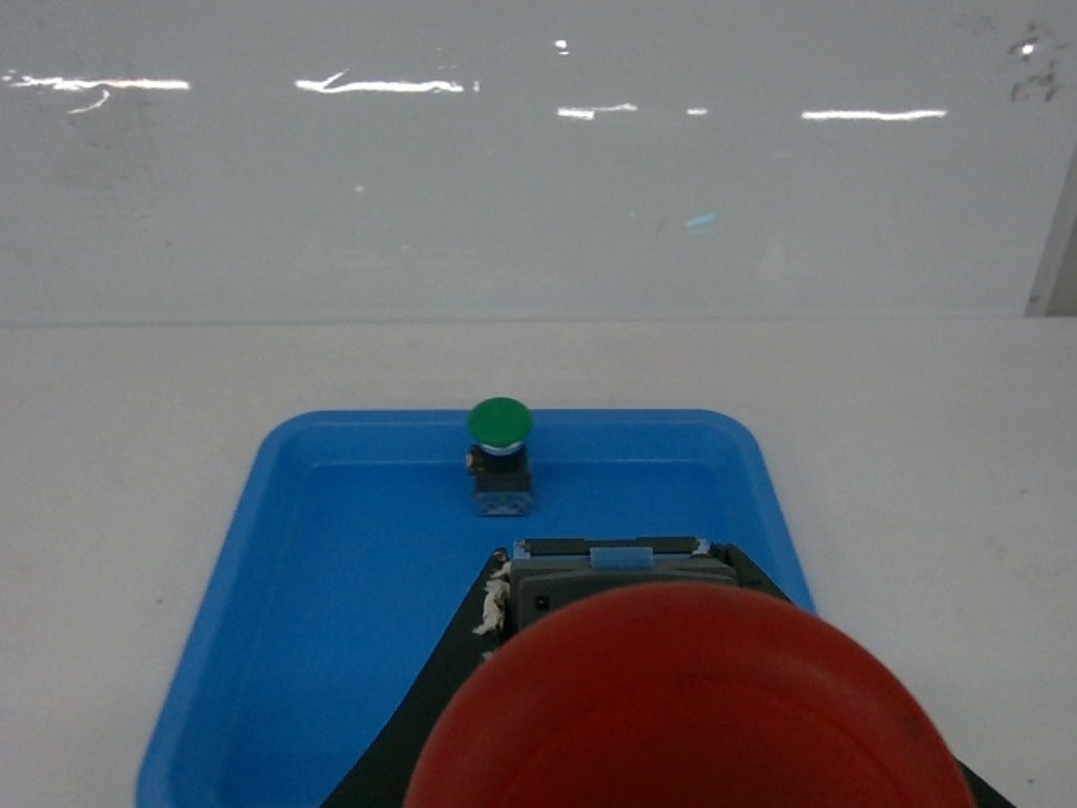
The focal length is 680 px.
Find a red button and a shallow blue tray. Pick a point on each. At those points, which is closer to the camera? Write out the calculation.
Red button: pixel (690, 697), depth ~ 6.4 cm
Shallow blue tray: pixel (221, 675), depth ~ 34.3 cm
Depths: 6.4 < 34.3
Closer to the camera: red button
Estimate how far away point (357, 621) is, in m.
0.382
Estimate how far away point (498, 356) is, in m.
0.565
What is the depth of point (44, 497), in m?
0.448
